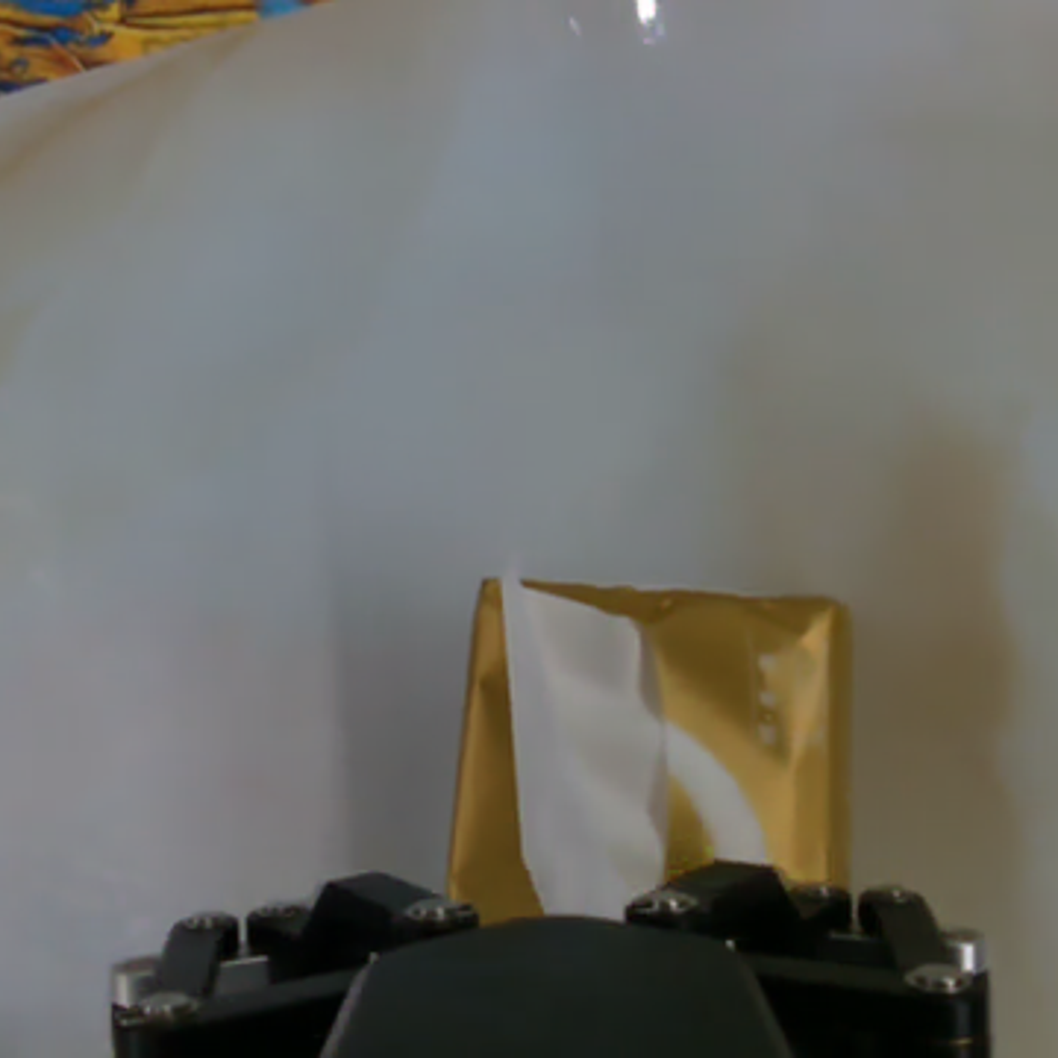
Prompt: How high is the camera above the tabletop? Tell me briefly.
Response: The lens's height over the tabletop is 35.6cm.

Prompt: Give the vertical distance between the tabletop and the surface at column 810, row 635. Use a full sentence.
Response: Measured up from the tabletop, the surface at column 810, row 635 is at 5.6cm.

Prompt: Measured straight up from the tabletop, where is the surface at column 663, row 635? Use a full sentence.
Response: Measured up from the tabletop, the surface at column 663, row 635 is at 5.7cm.

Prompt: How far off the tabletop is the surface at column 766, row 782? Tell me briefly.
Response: The surface at column 766, row 782 is 5.8cm above the tabletop.

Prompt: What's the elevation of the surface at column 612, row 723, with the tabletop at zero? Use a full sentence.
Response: Measured up from the tabletop, the surface at column 612, row 723 is at 6.7cm.

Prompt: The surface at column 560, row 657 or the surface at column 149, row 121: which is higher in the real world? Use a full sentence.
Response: Of the surface at column 560, row 657 and the surface at column 149, row 121, the surface at column 560, row 657 is higher.

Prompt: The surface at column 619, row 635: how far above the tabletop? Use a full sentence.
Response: Measured up from the tabletop, the surface at column 619, row 635 is at 6.0cm.

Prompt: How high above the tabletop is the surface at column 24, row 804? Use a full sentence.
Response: Relative to the tabletop, the height of the surface at column 24, row 804 is 0.0cm.

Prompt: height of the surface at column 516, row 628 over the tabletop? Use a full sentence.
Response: Relative to the tabletop, the height of the surface at column 516, row 628 is 6.9cm.

